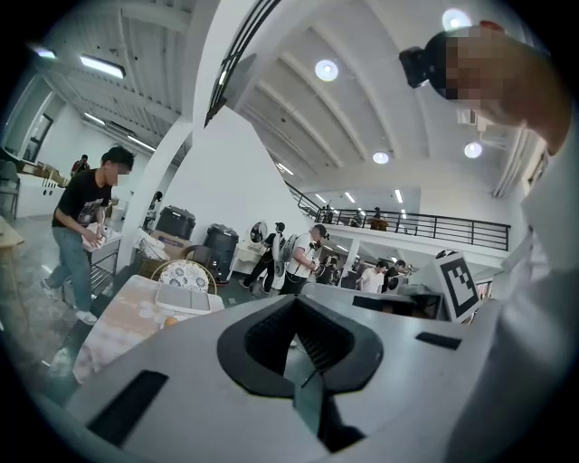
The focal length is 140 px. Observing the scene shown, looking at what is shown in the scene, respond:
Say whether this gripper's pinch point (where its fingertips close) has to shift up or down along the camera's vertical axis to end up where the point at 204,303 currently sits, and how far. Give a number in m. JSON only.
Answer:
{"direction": "down", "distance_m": 0.393}

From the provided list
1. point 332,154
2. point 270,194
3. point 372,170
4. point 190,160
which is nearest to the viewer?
point 190,160

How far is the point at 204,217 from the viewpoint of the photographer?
2.54 metres

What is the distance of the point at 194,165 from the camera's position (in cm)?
229.7

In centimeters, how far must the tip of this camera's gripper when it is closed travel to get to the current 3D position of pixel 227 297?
252.4

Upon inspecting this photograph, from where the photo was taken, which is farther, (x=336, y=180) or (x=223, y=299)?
(x=336, y=180)

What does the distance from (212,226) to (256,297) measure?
5.281 feet

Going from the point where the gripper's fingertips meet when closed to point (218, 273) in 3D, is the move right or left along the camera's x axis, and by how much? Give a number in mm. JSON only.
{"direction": "left", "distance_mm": 1283}

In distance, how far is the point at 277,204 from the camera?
11.823 ft

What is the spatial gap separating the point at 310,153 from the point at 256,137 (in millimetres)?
4215

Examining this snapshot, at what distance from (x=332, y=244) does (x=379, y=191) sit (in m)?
3.43

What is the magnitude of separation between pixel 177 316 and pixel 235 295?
2.01 m

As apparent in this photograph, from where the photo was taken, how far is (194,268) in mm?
1031

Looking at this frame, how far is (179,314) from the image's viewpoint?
0.51m

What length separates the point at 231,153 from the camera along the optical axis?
270.1 centimetres

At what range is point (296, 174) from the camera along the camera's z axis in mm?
7836

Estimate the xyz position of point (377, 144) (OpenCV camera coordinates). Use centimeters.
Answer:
(350.6, -347.5, 445.8)

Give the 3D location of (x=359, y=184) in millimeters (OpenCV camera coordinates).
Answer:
(3071, -2058, 5594)

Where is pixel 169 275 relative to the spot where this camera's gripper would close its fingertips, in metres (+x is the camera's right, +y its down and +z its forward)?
(-0.969, 0.309, 0.732)

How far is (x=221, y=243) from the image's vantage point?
7.099ft

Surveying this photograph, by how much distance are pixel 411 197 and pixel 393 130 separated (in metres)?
3.41

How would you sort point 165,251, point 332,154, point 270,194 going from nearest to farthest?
point 165,251 → point 270,194 → point 332,154

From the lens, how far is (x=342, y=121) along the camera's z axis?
161.22 inches

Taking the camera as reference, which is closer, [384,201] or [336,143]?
[336,143]

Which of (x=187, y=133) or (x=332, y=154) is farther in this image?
(x=332, y=154)

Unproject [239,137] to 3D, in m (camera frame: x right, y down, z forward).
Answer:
(-1.218, -2.189, 2.743)

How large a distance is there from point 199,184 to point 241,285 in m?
2.31
